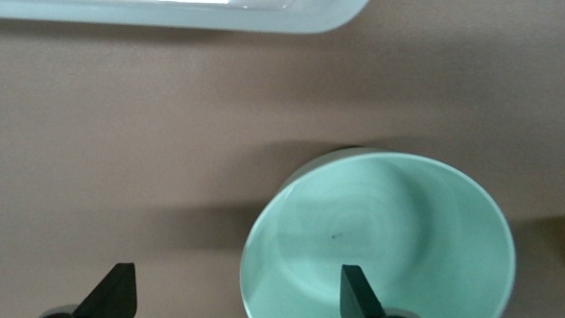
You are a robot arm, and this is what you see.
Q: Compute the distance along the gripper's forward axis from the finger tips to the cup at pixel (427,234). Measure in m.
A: About 0.039 meters along the axis.
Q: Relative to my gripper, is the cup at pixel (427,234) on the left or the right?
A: My answer: right.
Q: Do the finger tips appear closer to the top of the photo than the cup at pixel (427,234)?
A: No.
